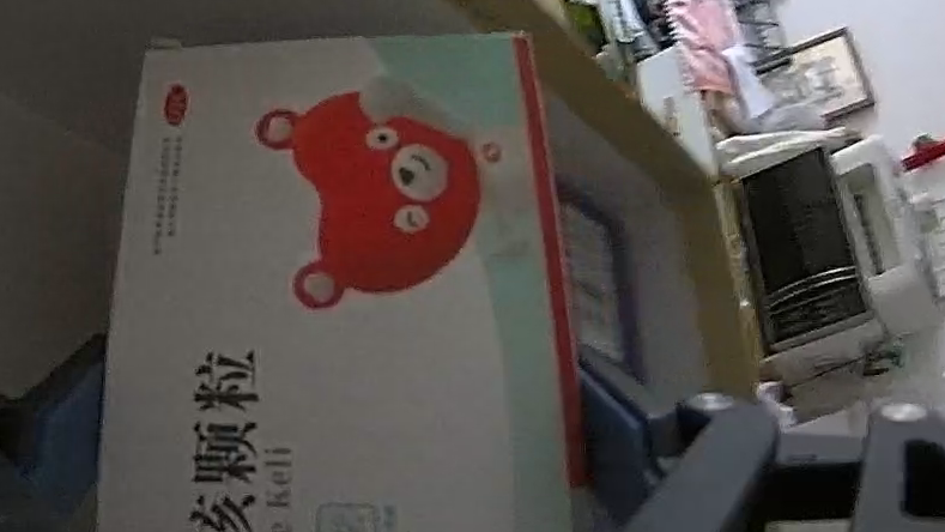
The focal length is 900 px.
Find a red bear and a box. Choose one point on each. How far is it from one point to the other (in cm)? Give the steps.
Red bear: pixel (400, 194), depth ≈ 14.0 cm
Box: pixel (340, 384), depth ≈ 12.7 cm
Offset in the image plane ≈ 2.9 cm
Depth offset = 14.0 - 12.7 = 1.3 cm
Total distance = √(offset in the image plane² + depth offset²) = √(2.9² + 1.3²) = 3.2 cm
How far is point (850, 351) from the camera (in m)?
1.717
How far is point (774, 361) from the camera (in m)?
1.747
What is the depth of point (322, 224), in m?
0.138
